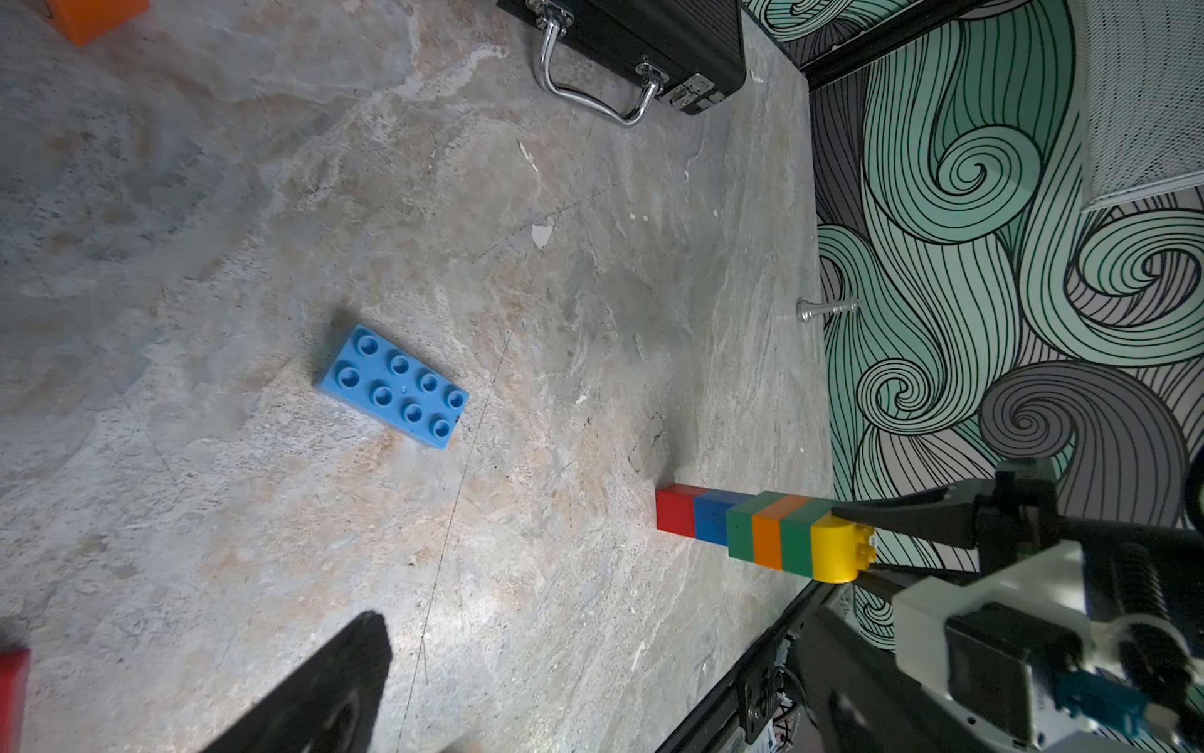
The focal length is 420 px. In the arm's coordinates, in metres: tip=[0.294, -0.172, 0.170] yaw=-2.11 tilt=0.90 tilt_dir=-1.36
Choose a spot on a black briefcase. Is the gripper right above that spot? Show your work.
Black briefcase: at (671, 45)
Going straight down, the gripper lands at: (375, 516)
Error right in the image ~ 0.179 m
Error up in the image ~ 0.311 m
Image right, in the arm's axes = (cos(yaw), sin(yaw)) = (cos(-2.11), sin(-2.11)) = (-0.513, -0.858)
Image up, in the arm's axes = (-sin(yaw), cos(yaw)) = (0.858, -0.513)
Move = error right * image right + error up * image up = 0.179 * (-0.513, -0.858) + 0.311 * (0.858, -0.513) = (0.175, -0.313) m
Goal = tip + move = (0.294, -0.172) + (0.175, -0.313) = (0.469, -0.485) m
Length of the move = sqrt(0.175**2 + (-0.313)**2) = 0.359 m
Lined up (within 0.02 m)? 0.359 >= 0.02, so no
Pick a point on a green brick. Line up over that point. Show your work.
Green brick: at (742, 513)
Going straight down, the gripper lands at: (375, 516)
Error right in the image ~ 0.215 m
Error up in the image ~ -0.016 m
Image right, in the arm's axes = (cos(yaw), sin(yaw)) = (cos(-2.11), sin(-2.11)) = (-0.513, -0.858)
Image up, in the arm's axes = (-sin(yaw), cos(yaw)) = (0.858, -0.513)
Move = error right * image right + error up * image up = 0.215 * (-0.513, -0.858) + (-0.016) * (0.858, -0.513) = (-0.124, -0.176) m
Goal = tip + move = (0.294, -0.172) + (-0.124, -0.176) = (0.170, -0.348) m
Length of the move = sqrt((-0.124)**2 + (-0.176)**2) = 0.215 m
Lined up before moving (within 0.02 m)? 0.215 >= 0.02, so no
